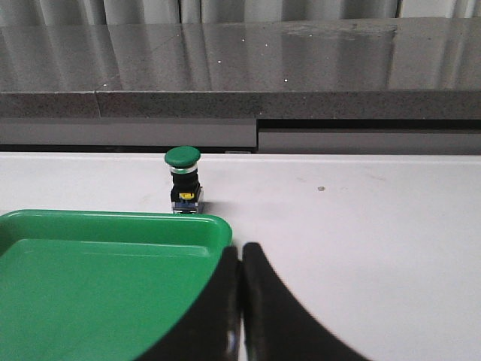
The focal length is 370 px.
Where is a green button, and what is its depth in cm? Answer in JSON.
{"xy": [181, 157], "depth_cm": 38.7}
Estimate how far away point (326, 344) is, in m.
0.064
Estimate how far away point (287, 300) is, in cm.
8.0
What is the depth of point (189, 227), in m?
0.376
